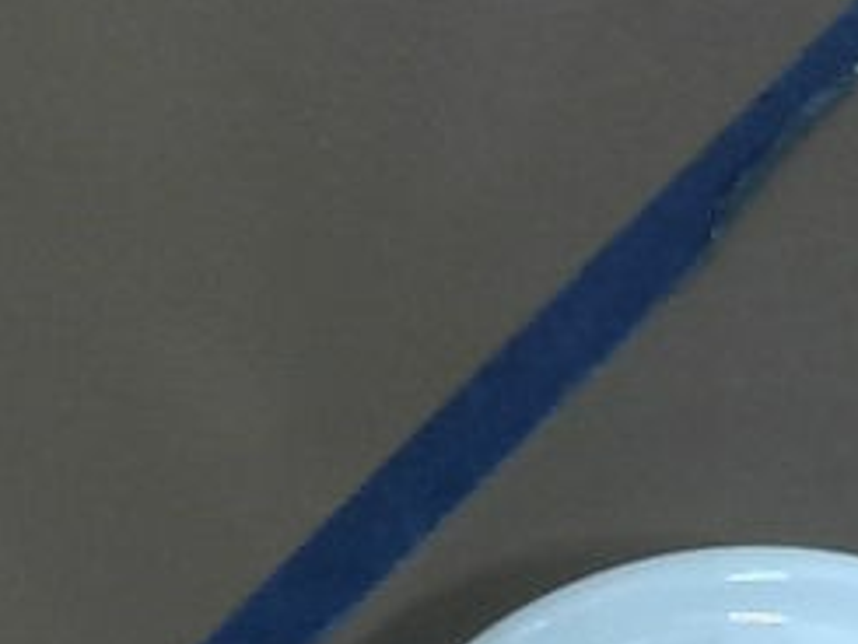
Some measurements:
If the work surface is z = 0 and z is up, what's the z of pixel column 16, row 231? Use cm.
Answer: It's 0.0 centimetres up.
